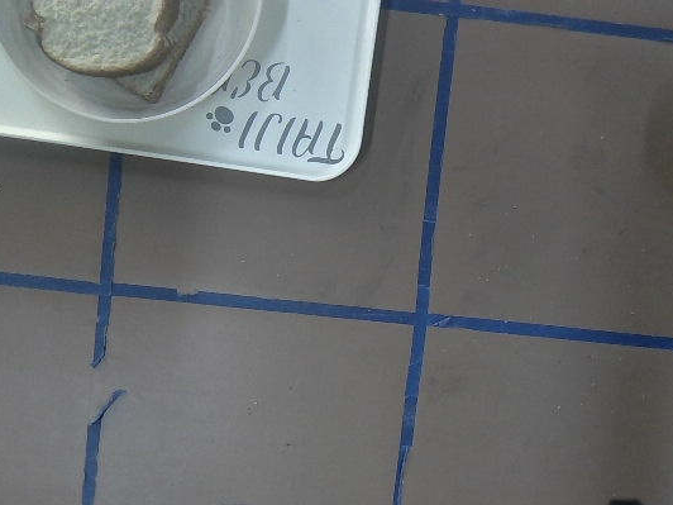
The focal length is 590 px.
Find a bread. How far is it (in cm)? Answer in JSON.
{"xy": [92, 37], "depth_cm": 40.9}
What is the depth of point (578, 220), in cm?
46.2
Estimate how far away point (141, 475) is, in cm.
45.9
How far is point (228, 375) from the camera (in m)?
0.458
